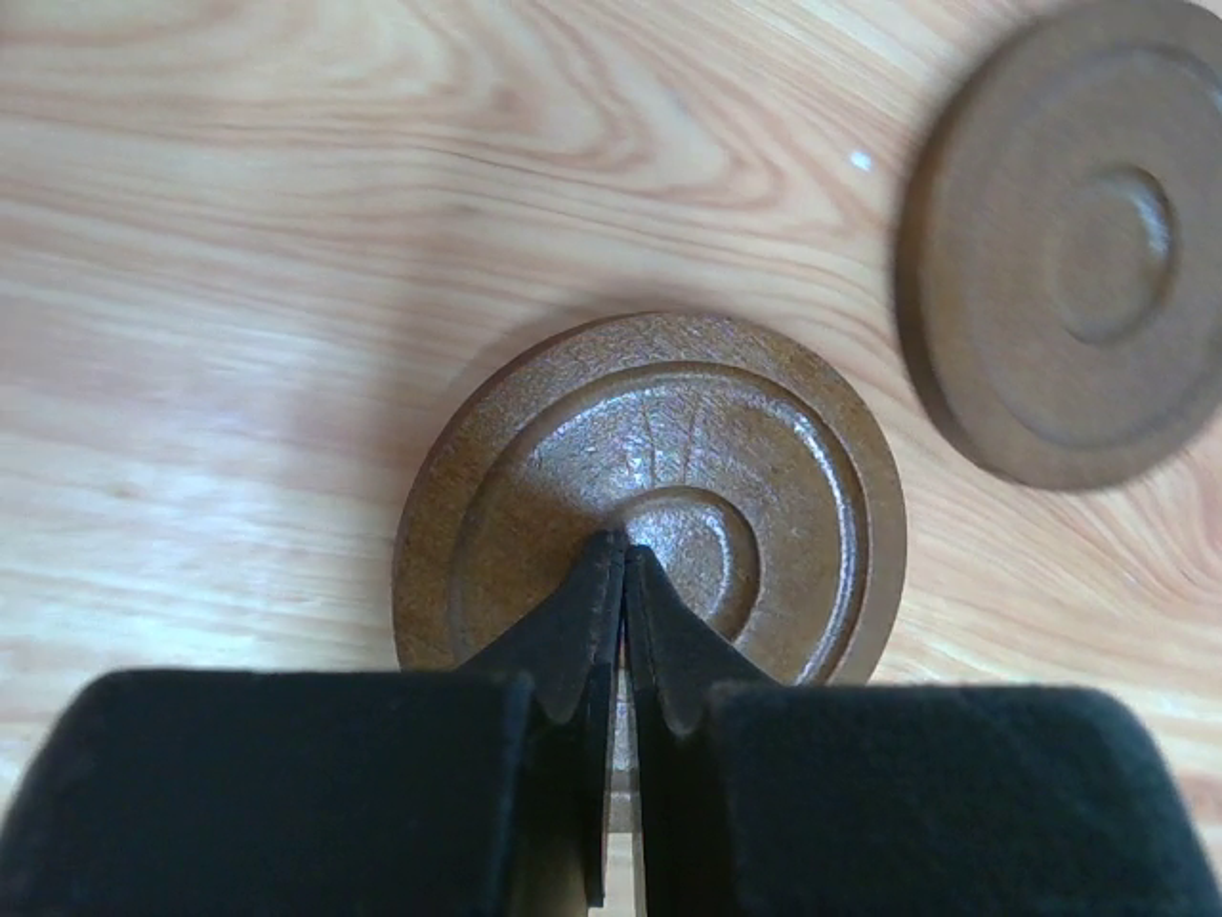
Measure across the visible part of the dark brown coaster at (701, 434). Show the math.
Physical size ≈ 10.2 cm
Edge pixels: (414, 484), (903, 504)
Size in the image = sqrt((903 - 414)^2 + (504 - 484)^2) = 489 px
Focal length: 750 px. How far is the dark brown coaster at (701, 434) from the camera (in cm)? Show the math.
Depth = focal length * physical size / size in the image = 750 * 10.2 / 489 = 15.6 cm
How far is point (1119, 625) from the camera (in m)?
0.208
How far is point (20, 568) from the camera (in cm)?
12.3
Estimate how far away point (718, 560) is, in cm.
15.2
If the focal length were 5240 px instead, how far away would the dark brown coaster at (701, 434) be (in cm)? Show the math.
Depth = focal length * physical size / size in the image = 5240 * 10.2 / 489 = 109.3 cm
